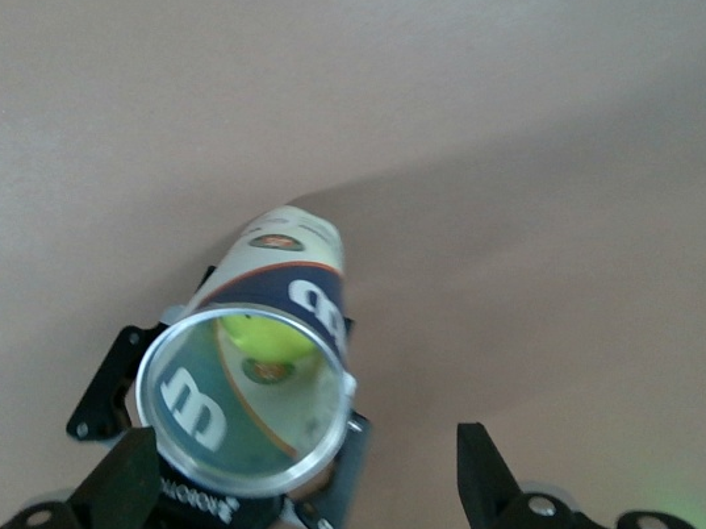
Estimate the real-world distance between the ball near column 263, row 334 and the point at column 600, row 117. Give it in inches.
roughly 11in
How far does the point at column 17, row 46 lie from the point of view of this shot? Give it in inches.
Depth: 13in.
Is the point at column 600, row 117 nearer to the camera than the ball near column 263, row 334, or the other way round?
The ball near column 263, row 334 is nearer the lens.
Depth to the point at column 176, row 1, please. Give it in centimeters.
It's roughly 31cm from the lens.
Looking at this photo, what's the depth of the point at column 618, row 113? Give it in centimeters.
Looks like 35cm.
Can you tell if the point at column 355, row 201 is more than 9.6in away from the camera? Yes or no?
yes
